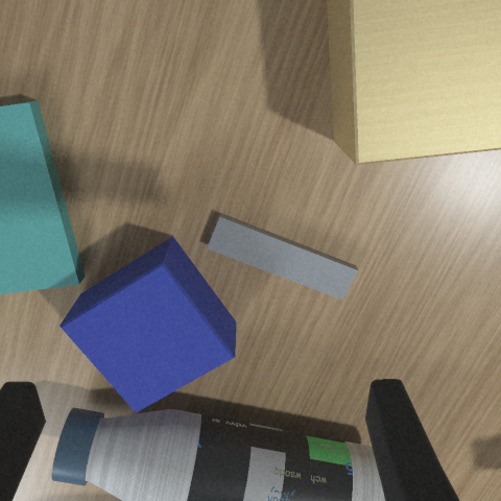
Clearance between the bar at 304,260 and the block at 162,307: 1.0cm
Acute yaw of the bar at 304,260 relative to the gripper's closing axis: 23°
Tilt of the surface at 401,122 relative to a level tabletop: 0°
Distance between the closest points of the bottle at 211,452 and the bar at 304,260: 6.5cm
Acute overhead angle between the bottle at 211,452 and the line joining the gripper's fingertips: 14°
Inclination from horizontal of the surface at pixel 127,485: 19°
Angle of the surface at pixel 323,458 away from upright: 14°
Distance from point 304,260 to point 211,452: 8.7cm
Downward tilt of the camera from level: 69°
